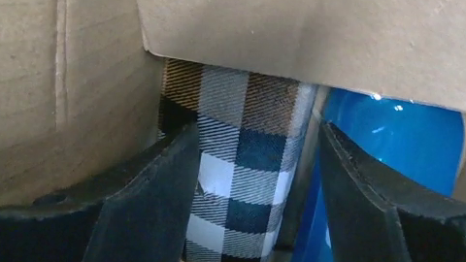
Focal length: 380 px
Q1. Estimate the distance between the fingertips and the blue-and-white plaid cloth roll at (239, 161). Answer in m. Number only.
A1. 0.017

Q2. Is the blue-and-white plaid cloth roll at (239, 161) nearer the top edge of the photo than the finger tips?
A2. no

